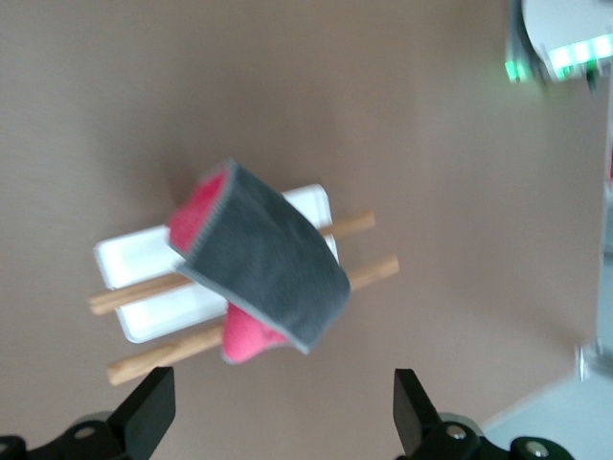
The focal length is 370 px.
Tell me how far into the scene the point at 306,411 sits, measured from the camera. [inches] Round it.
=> Somewhere near 19 inches.
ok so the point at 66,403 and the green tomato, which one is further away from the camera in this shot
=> I can't spot any green tomato.
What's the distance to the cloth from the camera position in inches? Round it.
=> I'd say 10 inches.
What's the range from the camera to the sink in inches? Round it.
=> This photo doesn't show any sink.
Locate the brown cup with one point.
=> No brown cup in view, so I can't say.
